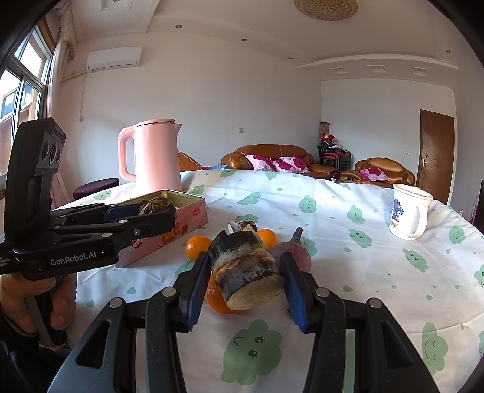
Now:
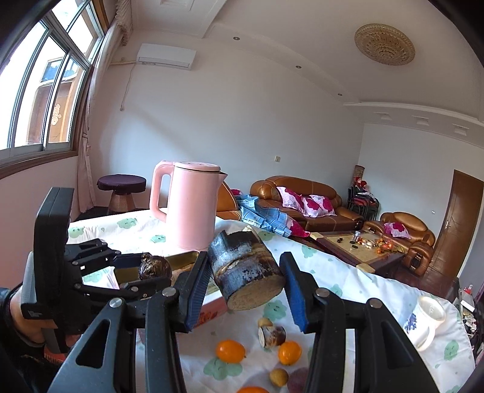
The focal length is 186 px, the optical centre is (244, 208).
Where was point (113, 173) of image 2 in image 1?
[86, 182]
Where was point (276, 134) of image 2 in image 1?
[234, 107]
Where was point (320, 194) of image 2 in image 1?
[290, 155]
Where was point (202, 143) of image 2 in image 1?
hidden
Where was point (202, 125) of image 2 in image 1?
[161, 114]
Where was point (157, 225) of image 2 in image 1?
[130, 191]
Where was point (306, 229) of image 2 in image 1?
hidden
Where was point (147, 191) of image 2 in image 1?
hidden
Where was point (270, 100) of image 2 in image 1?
[222, 76]
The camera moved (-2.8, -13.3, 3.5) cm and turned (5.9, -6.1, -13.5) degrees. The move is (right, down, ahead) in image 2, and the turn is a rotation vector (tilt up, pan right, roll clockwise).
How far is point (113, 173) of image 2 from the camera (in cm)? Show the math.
In image 1: (86, 182)
Lens distortion: too large to triangulate
Depth by eye ≈ 202.5 cm
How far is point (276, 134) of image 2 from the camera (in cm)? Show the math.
In image 1: (234, 107)
Lens distortion: too large to triangulate
Depth by eye ≈ 288.6 cm
